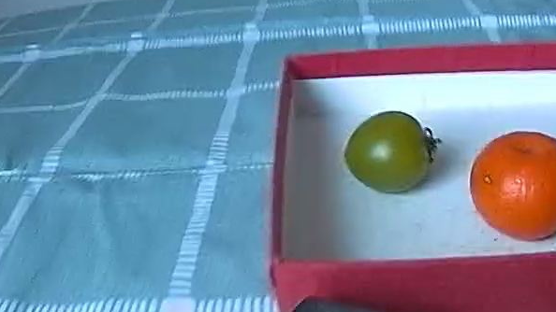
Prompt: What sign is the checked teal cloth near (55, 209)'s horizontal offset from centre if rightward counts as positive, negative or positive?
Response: negative

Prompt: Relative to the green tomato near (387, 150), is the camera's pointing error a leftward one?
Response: yes

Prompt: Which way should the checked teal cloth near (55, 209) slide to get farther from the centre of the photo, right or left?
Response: left

